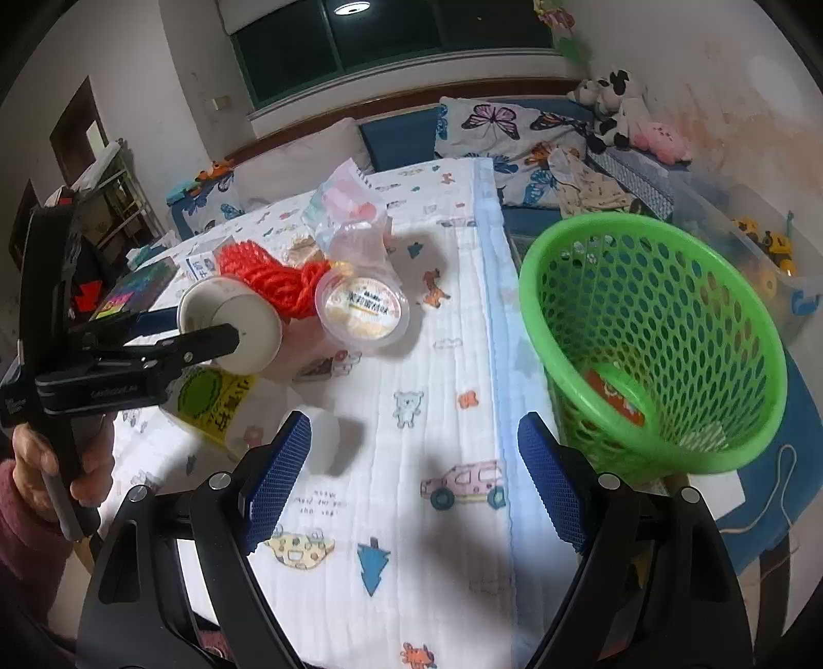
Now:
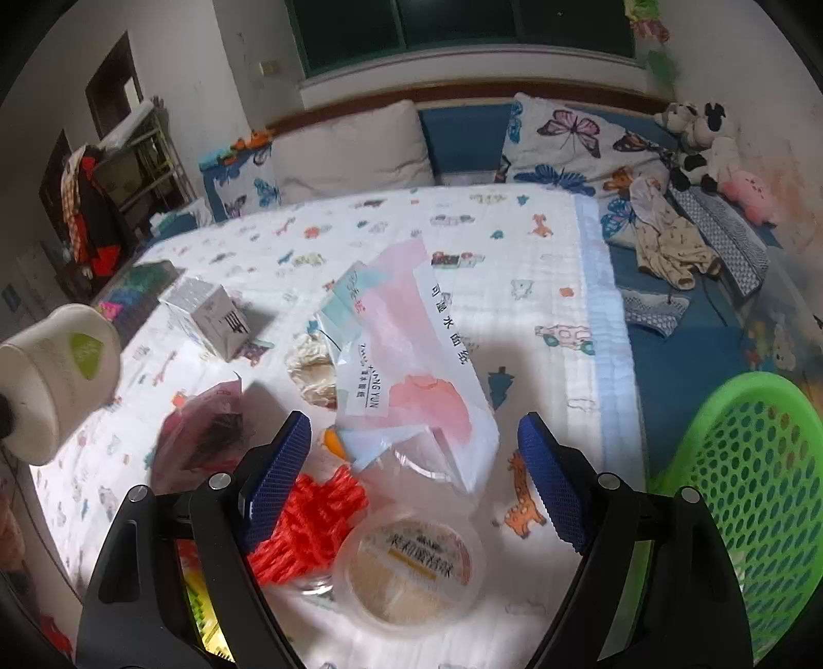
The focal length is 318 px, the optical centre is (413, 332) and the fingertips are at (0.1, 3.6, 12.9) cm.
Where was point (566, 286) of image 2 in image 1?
[460, 202]
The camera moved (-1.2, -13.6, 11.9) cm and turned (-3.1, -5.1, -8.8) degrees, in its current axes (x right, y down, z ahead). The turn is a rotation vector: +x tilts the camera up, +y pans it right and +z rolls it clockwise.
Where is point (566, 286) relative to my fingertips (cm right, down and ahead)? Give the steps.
Same point in image 1: (460, 202)
Lens distortion: too large to triangulate
Estimated depth: about 25.3 cm
Right of the camera: about 13.3 cm
Down from the camera: about -3.9 cm
Offset = (right, down, depth) - fingertips = (13.3, -3.9, 25.3) - (0.1, 3.6, 12.9) = (13.2, -7.5, 12.4) cm
Is that point where the fingertips would close? no
